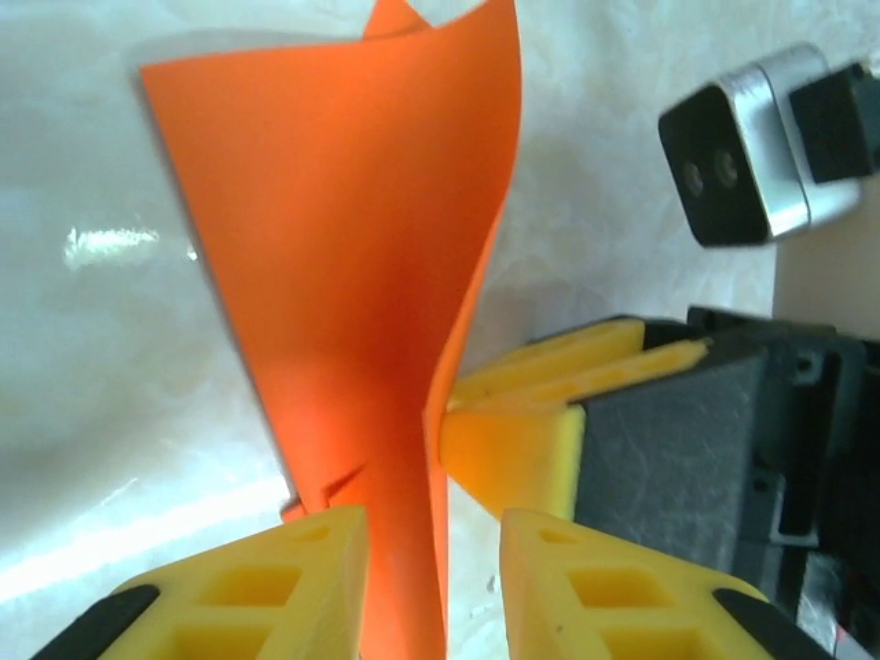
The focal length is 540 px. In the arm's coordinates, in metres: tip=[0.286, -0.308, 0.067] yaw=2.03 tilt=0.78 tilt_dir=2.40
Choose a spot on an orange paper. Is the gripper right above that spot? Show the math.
Orange paper: at (344, 171)
Going straight down, the gripper lands at: (294, 447)
Offset right in the picture ≈ 0.015 m
Offset up in the picture ≈ 0.065 m
Picture right, in the arm's axes = (cos(yaw), sin(yaw)) = (cos(2.03), sin(2.03)) = (-0.443, 0.896)
Picture up, in the arm's axes = (-sin(yaw), cos(yaw)) = (-0.896, -0.443)
Move = offset right × picture right + offset up × picture up = 0.015 × (-0.443, 0.896) + 0.065 × (-0.896, -0.443) = (-0.065, -0.015) m
Target = tip + move = (0.286, -0.308) + (-0.065, -0.015) = (0.221, -0.323) m
Length of the move = √((-0.065)² + (-0.015)²) = 0.067 m
Lined up (within 0.02 m)? 0.067 ≥ 0.02, so no
